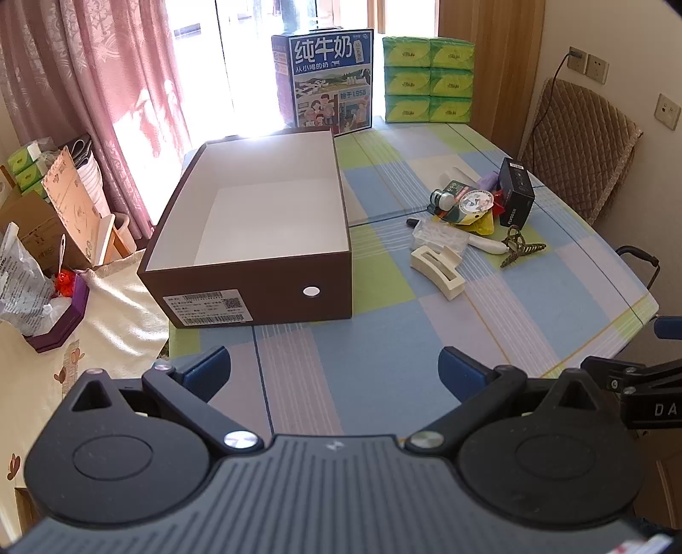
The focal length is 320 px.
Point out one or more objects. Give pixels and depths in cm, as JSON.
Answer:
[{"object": "blue milk carton box", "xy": [326, 81], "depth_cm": 65.2}, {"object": "black carton", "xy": [517, 197], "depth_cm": 47.8}]

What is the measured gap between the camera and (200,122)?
151.7 centimetres

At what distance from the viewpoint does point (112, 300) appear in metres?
0.80

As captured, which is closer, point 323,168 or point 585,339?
point 585,339

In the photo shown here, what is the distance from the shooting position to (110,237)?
3.777 feet

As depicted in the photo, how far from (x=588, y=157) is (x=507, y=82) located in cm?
40.9

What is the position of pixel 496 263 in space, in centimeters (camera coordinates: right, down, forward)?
(26.3, -1.5, 47.3)

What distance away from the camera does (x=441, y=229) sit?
494 millimetres

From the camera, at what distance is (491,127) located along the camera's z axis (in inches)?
40.74

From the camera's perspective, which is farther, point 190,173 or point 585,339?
point 190,173

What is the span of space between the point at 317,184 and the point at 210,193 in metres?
0.22

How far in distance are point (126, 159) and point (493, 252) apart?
1.75 m

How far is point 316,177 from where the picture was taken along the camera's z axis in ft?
1.75

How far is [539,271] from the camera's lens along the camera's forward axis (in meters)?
0.46

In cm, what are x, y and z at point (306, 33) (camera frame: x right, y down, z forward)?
(-6.2, -52.5, 55.3)

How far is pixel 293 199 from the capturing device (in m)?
0.53

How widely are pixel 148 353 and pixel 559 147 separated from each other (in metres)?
1.45

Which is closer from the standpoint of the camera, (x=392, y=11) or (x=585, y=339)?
(x=585, y=339)
